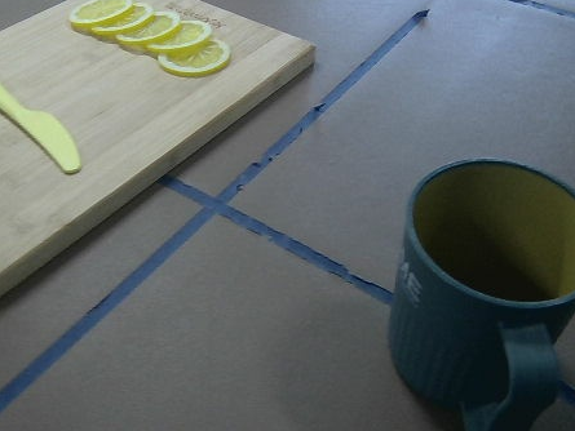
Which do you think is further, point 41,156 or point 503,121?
point 503,121

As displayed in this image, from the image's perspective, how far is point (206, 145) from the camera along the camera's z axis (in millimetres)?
440

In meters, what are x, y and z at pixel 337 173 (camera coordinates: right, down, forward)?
(0.035, -0.029, 0.418)

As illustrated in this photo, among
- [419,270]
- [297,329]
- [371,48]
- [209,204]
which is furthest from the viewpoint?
[371,48]

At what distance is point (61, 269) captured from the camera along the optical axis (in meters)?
0.361

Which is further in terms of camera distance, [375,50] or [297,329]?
[375,50]

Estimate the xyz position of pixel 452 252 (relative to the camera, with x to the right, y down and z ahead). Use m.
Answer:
(0.086, 0.019, 0.315)

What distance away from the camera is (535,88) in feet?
1.600

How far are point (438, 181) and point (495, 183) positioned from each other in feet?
0.102

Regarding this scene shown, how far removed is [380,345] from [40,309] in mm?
190

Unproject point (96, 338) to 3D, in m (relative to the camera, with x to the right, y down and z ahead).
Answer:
(-0.103, 0.066, 0.328)

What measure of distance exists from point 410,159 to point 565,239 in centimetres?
16.6

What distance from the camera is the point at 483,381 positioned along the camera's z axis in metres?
0.265

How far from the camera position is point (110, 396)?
304mm

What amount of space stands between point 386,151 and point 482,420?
21.4 cm

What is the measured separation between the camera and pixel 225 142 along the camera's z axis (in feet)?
1.450

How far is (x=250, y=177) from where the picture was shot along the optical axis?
416mm

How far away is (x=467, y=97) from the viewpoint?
48.0 centimetres

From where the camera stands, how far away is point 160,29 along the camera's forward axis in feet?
1.677

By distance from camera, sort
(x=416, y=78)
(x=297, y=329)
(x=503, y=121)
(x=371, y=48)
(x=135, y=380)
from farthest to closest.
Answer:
(x=371, y=48), (x=416, y=78), (x=503, y=121), (x=297, y=329), (x=135, y=380)

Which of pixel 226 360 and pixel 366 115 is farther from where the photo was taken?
pixel 366 115

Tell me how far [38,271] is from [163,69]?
0.657 feet

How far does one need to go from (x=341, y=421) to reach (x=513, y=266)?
0.117m
